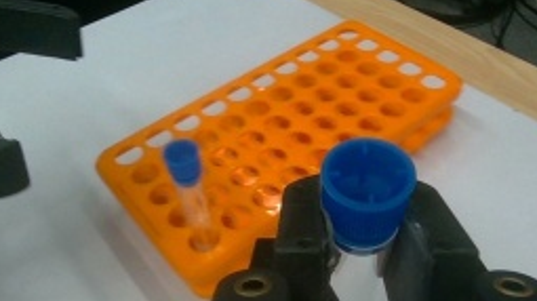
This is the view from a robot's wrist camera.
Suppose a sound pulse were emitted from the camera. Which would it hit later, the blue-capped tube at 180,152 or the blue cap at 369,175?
the blue-capped tube
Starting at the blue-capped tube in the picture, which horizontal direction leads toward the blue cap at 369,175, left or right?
right
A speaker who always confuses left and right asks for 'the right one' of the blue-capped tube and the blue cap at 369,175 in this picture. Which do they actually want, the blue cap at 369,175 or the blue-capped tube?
the blue-capped tube
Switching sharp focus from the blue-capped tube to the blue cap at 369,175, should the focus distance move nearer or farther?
nearer
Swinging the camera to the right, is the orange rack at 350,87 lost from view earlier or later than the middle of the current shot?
later
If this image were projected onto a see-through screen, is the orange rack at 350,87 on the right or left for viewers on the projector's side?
right
